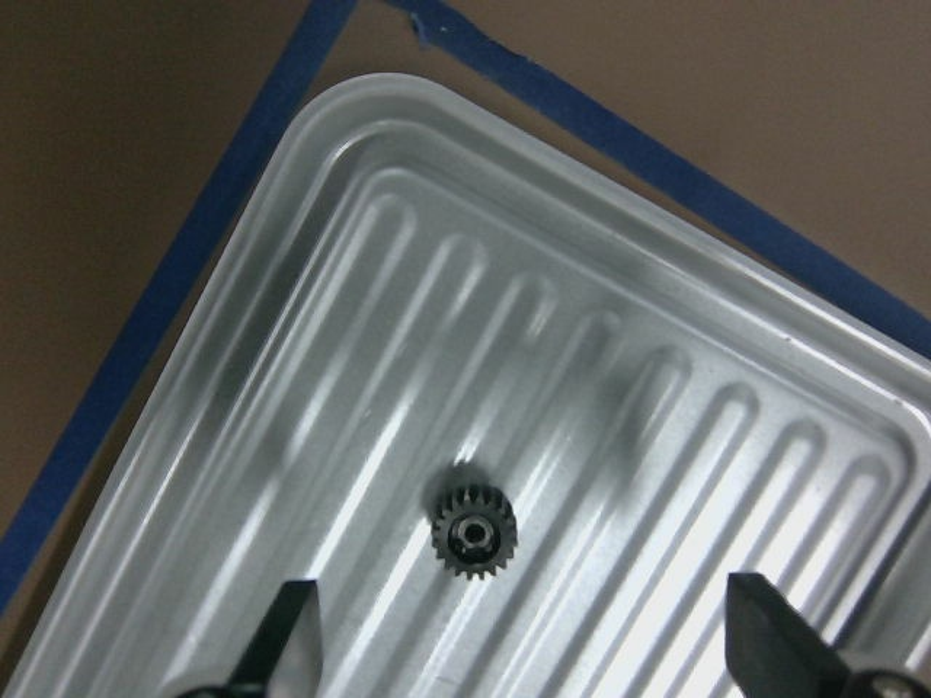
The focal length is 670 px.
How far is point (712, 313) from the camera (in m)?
0.170
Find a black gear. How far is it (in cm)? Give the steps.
Location: (473, 522)
Opposite edges: (474, 484), (474, 573)
Span in pixels = 573 − 484 = 89 px
Real span ≈ 2.1 cm
Depth = focal length × real span / span in pixels = 670 × 2.1 / 89 = 15.8 cm
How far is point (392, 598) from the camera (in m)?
0.176
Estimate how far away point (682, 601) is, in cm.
17.7
